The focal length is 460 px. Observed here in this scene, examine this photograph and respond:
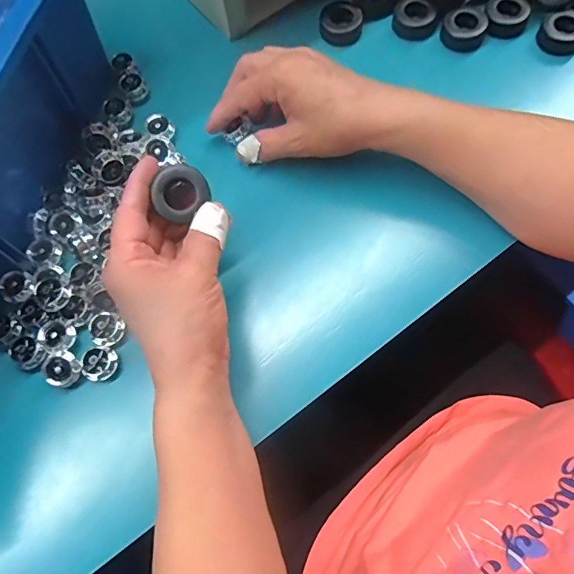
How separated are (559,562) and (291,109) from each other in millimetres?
317

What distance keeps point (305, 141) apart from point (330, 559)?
33.0cm

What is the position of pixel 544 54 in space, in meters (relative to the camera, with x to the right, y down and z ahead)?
(0.225, -0.202, 0.420)

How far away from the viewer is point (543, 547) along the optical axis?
218 millimetres

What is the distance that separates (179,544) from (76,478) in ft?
0.832

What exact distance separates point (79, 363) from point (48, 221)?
0.388ft

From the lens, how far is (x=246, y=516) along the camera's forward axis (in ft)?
0.846

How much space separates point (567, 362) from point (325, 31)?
18.91 inches

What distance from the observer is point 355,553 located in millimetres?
337

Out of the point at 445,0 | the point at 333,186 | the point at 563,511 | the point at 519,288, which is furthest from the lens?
the point at 519,288

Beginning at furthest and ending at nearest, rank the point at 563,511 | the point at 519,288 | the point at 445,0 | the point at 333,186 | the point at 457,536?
the point at 519,288
the point at 445,0
the point at 333,186
the point at 457,536
the point at 563,511

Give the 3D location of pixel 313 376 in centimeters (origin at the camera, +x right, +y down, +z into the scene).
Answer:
(2.0, 6.5, 32.8)

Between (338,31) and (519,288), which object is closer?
(338,31)

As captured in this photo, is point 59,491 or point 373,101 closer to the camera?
point 373,101

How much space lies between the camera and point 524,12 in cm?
41.6

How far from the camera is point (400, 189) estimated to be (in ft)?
1.156

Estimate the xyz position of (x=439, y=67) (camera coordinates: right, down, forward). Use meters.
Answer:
(0.140, -0.201, 0.441)

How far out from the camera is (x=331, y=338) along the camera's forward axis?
336 millimetres

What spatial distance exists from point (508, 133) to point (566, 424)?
0.621ft

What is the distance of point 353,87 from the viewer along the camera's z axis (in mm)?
325

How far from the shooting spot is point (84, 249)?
346 mm

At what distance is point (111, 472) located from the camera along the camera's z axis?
1.511ft

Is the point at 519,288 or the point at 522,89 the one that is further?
the point at 519,288
